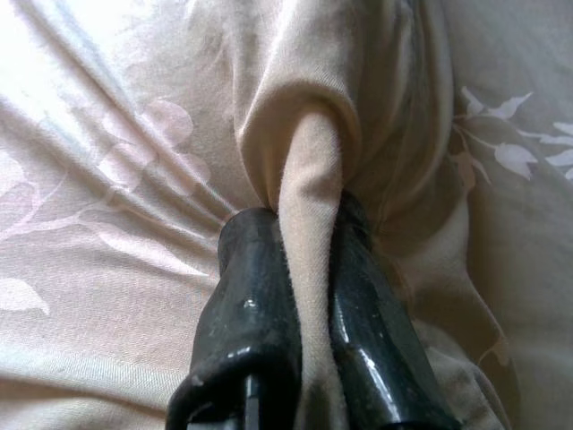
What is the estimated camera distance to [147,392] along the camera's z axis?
0.077 metres

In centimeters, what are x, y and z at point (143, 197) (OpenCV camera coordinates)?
(-3.7, -0.4, 9.5)

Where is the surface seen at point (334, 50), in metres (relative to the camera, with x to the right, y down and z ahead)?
(0.009, -0.030, 0.067)

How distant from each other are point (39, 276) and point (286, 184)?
72 mm

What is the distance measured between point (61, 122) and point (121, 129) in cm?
1.9

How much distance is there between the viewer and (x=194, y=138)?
0.092 metres

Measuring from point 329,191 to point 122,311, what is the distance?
0.061 m

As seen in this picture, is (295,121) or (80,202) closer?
(295,121)

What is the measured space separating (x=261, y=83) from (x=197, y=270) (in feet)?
0.162

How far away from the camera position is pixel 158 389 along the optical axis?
7.7cm

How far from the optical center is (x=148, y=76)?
0.093 metres

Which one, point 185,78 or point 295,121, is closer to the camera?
point 295,121

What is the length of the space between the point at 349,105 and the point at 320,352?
4.4cm

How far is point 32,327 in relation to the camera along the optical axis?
85 millimetres

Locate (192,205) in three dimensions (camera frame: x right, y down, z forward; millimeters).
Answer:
(-24, -1, 95)

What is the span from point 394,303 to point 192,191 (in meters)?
0.059

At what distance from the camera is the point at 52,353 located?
8.3 cm

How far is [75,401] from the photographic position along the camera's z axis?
0.077 m

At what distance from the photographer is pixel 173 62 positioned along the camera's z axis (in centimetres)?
9.2

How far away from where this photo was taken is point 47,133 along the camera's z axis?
0.319 feet

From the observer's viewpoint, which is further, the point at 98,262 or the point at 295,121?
the point at 98,262
